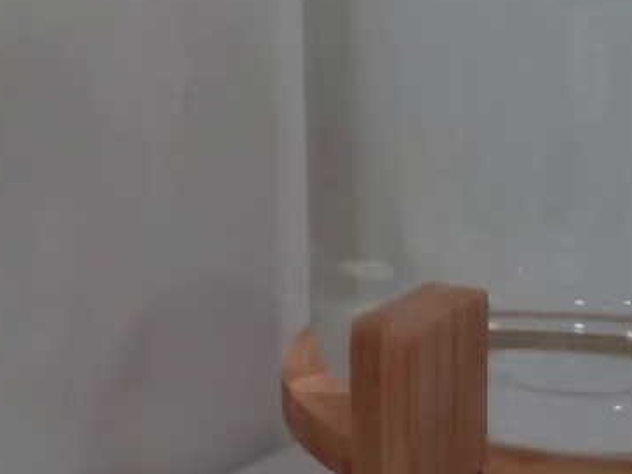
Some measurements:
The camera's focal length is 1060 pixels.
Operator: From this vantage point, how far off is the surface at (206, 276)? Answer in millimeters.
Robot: 433mm
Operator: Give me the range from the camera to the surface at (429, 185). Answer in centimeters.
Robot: 24.2cm
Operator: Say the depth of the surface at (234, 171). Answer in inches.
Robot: 17.0in
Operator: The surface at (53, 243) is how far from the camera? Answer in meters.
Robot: 0.376m
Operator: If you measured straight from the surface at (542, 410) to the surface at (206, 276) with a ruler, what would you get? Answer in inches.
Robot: 8.2in
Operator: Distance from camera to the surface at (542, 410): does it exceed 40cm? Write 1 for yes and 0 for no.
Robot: 0
